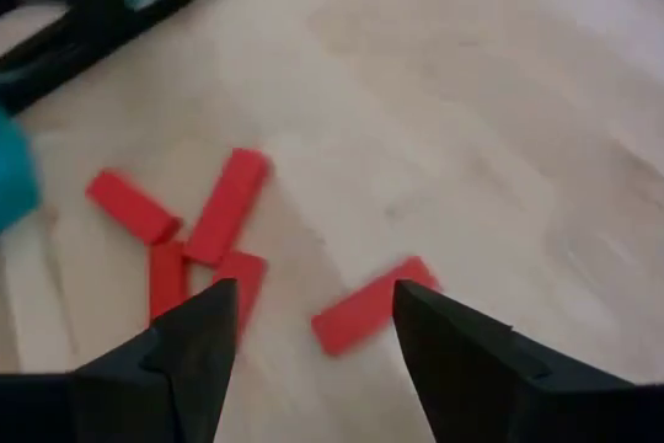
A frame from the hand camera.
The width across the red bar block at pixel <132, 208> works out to 3 centimetres.
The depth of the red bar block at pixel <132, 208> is 31 centimetres.
